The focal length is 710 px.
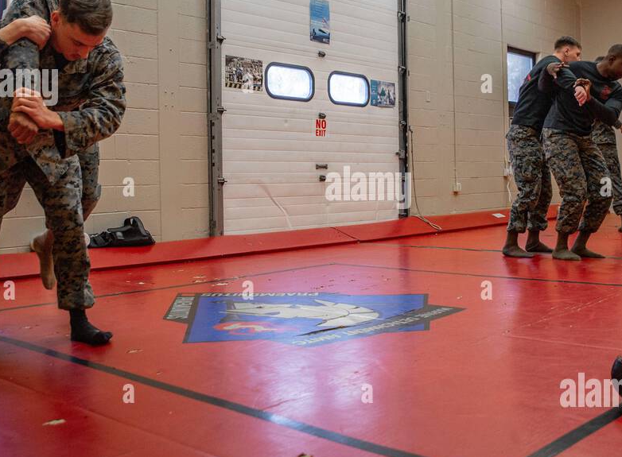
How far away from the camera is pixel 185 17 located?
7136 millimetres

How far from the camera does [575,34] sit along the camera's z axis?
13.3m

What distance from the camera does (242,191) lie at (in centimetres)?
763

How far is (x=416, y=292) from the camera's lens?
4.31 metres

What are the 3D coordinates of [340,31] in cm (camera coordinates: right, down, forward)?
(37, -241, 870)

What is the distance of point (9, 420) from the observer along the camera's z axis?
2.15 meters

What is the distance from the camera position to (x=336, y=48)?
863cm

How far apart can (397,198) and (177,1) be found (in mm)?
3879

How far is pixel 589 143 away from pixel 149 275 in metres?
3.52

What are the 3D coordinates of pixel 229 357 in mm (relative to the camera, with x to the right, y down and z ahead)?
(-317, 508, 2846)

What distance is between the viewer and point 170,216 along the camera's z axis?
276 inches

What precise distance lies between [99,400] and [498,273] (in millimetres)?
3451

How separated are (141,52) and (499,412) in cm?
561

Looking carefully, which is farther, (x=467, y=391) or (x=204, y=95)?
(x=204, y=95)

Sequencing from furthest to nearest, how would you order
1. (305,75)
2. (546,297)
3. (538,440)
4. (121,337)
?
(305,75) → (546,297) → (121,337) → (538,440)

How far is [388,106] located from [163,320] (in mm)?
6323

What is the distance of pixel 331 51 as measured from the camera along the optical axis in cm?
856

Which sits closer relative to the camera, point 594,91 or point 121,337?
point 121,337

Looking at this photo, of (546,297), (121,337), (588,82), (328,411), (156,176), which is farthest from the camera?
(156,176)

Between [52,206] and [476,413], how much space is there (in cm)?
188

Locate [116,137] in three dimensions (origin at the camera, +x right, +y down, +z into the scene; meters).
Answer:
(-1.74, -0.82, 6.58)

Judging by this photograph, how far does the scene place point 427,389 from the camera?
7.58ft

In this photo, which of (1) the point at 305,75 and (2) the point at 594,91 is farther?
(1) the point at 305,75
